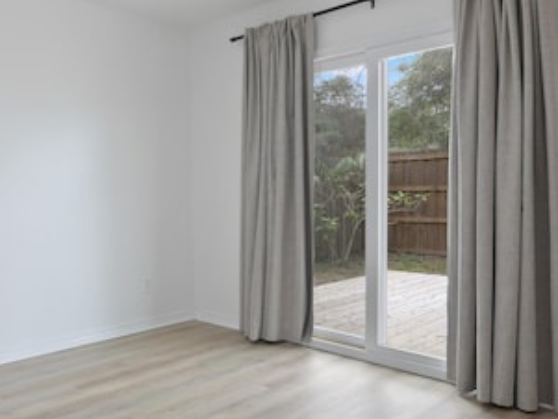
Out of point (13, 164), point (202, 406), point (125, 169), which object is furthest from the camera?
point (125, 169)

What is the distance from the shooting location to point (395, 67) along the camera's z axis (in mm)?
3741

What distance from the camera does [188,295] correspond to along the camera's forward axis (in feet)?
15.8

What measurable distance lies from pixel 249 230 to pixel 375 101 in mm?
1353

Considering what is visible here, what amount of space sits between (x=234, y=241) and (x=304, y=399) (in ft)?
5.74

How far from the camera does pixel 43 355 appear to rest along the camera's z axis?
11.8 ft

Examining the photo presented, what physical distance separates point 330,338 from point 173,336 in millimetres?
1197

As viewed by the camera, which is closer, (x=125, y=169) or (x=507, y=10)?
(x=507, y=10)

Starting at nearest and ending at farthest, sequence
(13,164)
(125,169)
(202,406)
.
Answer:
(202,406) < (13,164) < (125,169)

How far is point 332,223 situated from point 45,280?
6.99 feet

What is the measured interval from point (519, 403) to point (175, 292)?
264 cm

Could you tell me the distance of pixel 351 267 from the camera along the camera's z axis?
13.2 ft

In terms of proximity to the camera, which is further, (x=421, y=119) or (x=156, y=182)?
(x=156, y=182)

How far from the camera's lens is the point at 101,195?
4048 mm

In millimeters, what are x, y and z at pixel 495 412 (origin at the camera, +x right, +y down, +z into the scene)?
(1043, 1011, 3091)

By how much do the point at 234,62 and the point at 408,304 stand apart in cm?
231

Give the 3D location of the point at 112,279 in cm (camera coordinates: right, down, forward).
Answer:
(-134, 56, 415)

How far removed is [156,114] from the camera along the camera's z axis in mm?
4478

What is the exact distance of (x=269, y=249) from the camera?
4.18m

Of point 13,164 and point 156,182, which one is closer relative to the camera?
point 13,164

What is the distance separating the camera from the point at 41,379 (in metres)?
3.14

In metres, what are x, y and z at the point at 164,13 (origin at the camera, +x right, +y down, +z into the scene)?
(-0.96, -1.64, 4.28)

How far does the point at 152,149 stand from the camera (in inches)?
175
